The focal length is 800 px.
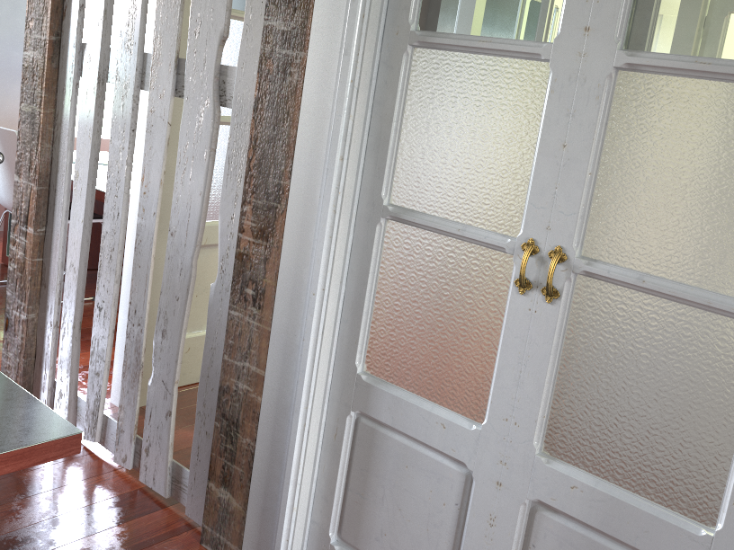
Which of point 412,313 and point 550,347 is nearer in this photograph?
point 550,347

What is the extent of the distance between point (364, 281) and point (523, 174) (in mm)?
501

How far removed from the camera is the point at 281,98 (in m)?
2.04

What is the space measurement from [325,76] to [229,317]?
737 mm

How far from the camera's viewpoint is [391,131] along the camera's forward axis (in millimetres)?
1874

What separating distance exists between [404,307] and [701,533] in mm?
783

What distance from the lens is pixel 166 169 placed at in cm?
303

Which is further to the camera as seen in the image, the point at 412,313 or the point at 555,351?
the point at 412,313

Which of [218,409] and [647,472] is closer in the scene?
[647,472]

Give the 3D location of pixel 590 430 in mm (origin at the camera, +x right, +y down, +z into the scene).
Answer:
(453, 314, 1632)

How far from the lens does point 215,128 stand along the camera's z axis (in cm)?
229

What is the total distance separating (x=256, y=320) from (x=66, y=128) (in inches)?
46.8

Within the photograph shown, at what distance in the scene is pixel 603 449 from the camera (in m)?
1.62

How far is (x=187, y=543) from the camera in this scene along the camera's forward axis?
7.92 ft

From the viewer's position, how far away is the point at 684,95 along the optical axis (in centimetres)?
145

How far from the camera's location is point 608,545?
5.34 ft

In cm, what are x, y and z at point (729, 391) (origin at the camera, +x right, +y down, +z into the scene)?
(65, 21, 145)

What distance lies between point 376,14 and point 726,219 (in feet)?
2.99

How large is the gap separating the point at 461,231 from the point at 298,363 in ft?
1.93

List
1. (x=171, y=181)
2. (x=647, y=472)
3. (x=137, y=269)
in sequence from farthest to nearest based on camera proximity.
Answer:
(x=171, y=181)
(x=137, y=269)
(x=647, y=472)

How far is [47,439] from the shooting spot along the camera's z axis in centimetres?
138

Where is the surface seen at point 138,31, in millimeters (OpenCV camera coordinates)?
(-727, -773, 2495)

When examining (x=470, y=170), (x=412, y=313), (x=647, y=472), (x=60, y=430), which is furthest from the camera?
(x=412, y=313)
